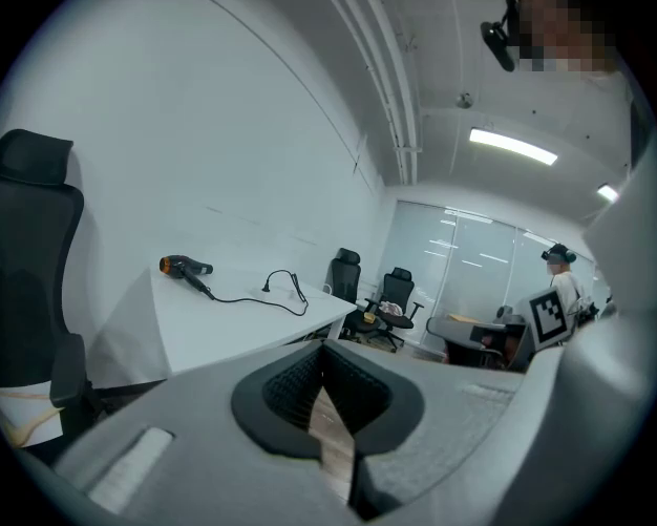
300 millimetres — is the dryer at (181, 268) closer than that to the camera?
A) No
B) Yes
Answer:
A
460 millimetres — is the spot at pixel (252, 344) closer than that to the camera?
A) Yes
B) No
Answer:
A
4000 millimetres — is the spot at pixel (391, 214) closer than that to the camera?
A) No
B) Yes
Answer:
B
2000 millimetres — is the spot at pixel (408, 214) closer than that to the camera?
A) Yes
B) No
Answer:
B
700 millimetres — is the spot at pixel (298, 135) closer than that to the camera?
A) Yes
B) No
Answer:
B
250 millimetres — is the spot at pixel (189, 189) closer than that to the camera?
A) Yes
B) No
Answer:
B
